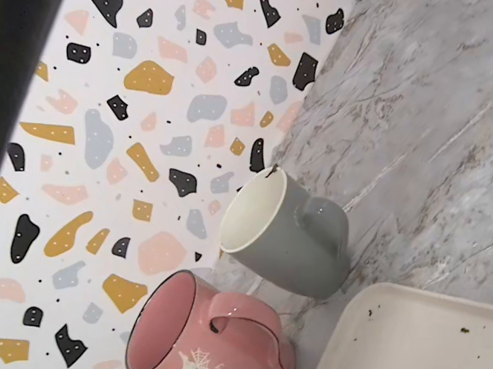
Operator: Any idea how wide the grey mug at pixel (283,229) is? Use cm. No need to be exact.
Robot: 8 centimeters
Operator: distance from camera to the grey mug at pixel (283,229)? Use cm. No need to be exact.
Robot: 39 centimeters
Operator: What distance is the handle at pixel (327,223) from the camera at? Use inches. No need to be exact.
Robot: 16 inches
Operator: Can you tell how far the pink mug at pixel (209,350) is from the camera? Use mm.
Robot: 372 millimeters
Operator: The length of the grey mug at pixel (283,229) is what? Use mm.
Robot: 117 millimeters
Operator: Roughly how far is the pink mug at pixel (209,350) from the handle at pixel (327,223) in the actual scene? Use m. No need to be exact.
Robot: 0.13 meters
